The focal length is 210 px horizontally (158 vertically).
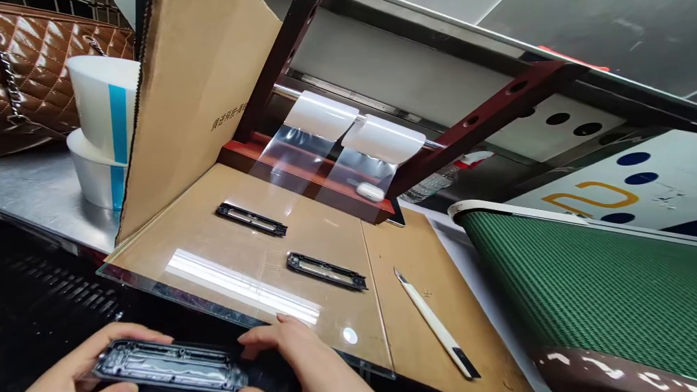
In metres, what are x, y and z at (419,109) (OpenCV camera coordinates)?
(0.156, -0.272, 0.585)

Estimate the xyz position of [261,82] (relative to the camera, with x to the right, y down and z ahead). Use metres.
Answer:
(-0.140, -0.268, 0.329)

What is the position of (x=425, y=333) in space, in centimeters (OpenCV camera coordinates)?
(8.9, 24.0, 38.0)

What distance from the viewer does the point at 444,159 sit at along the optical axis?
48.8 cm

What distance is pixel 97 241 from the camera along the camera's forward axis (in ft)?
0.558

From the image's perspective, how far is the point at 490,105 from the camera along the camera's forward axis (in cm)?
44.0

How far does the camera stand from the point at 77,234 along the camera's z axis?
16.0 cm

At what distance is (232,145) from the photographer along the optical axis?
390 millimetres

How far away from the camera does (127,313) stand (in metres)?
0.384

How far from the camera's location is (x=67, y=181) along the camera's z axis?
0.181m

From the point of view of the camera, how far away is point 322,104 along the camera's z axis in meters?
0.369

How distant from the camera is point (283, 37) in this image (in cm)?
28.5
